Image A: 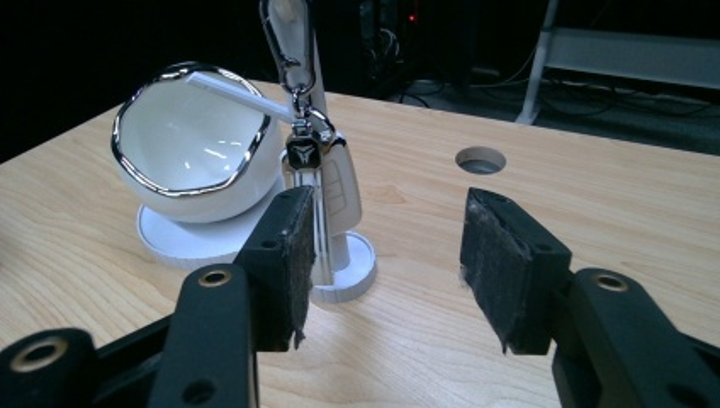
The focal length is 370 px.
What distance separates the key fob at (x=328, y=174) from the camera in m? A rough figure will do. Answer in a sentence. The camera is 0.20 m from the key fob at (x=328, y=174).
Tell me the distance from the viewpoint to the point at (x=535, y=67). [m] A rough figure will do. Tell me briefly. Depth: 1.45 m.
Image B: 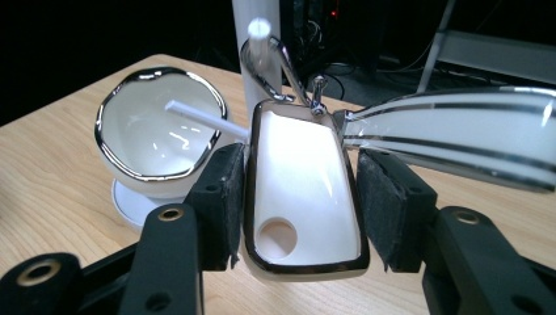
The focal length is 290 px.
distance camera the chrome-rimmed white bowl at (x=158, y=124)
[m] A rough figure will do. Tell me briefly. Looks like 0.32 m.
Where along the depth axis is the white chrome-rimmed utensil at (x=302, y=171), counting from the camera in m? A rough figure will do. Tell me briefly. Roughly 0.10 m.
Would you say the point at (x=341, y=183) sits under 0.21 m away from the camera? yes
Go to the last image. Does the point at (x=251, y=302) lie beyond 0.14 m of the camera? yes
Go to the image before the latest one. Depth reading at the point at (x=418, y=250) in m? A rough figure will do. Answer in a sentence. I'd say 0.30 m.
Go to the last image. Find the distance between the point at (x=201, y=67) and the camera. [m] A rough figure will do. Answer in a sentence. I'd say 0.57 m.
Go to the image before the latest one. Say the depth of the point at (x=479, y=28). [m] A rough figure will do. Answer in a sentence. That's 1.42 m.
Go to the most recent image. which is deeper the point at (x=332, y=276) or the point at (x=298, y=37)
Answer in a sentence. The point at (x=298, y=37) lies farther out.
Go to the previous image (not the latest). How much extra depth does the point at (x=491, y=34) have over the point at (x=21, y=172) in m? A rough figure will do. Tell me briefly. 1.42 m, approximately.
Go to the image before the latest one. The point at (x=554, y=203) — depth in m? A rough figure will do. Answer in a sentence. It's about 0.32 m away.
